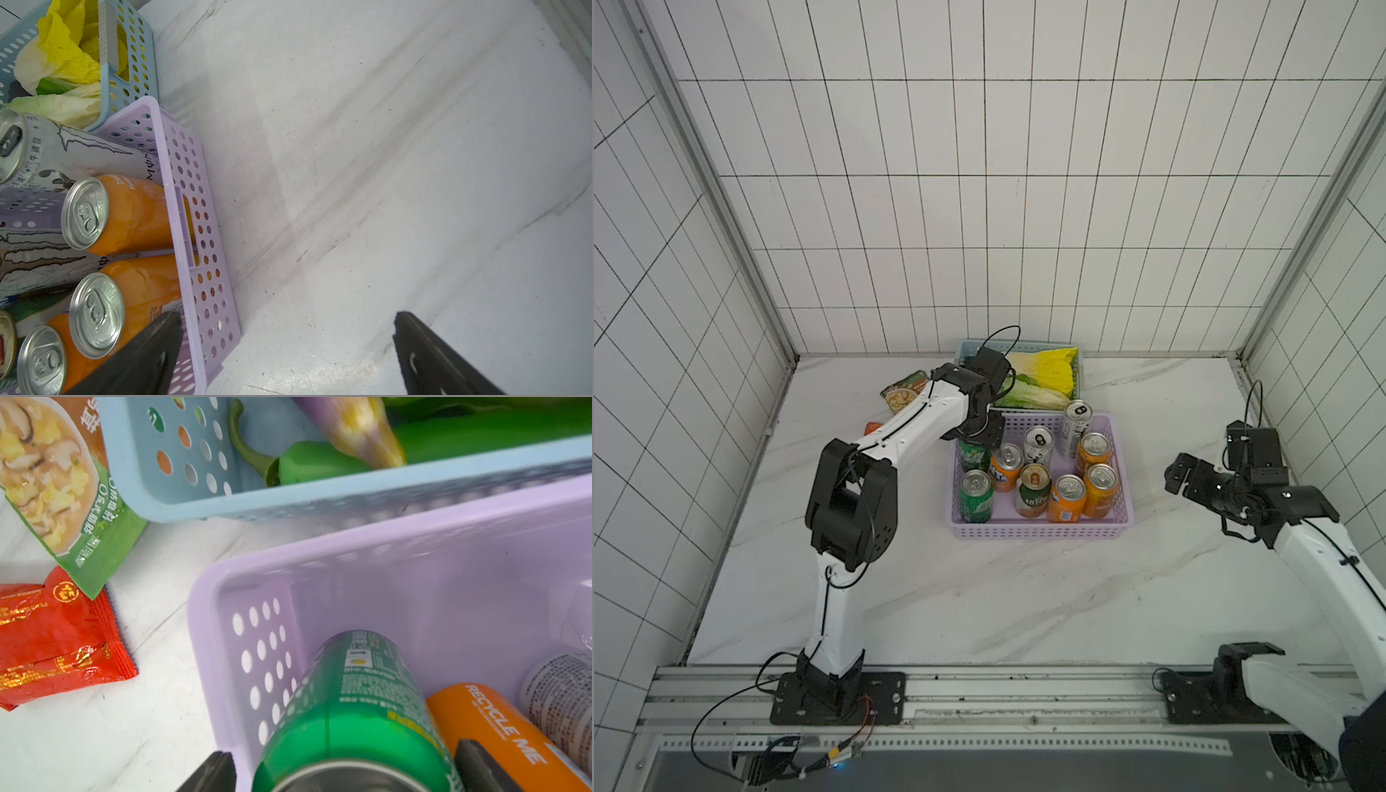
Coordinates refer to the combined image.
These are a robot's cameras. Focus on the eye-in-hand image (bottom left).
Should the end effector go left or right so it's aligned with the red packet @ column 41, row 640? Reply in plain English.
Relative to the gripper, the red packet @ column 41, row 640 is on the left.
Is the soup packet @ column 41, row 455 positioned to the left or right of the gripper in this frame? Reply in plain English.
Aligning the TCP with the soup packet @ column 41, row 455 requires a shift to the left.
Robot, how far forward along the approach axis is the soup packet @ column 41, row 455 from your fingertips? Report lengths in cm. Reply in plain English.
Depth-wise, along the approach, the soup packet @ column 41, row 455 lies in front of the fingers by 12.2 cm.
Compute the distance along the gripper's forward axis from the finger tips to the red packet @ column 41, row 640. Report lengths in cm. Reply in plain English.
Only counting the approach direction, the red packet @ column 41, row 640 is forward of the fingertip plane by 8.4 cm.
